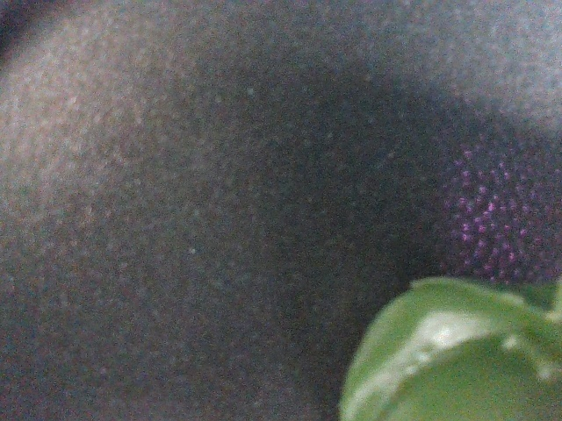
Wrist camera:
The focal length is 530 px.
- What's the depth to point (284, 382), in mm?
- The camera is 76 millimetres from point (284, 382).
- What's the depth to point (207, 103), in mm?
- That's 77 millimetres.
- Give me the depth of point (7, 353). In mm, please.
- Estimated at 77 millimetres.
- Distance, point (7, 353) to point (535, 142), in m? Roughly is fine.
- Estimated: 0.08 metres.
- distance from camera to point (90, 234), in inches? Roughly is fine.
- 3 inches, roughly.
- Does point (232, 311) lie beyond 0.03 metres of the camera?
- Yes.
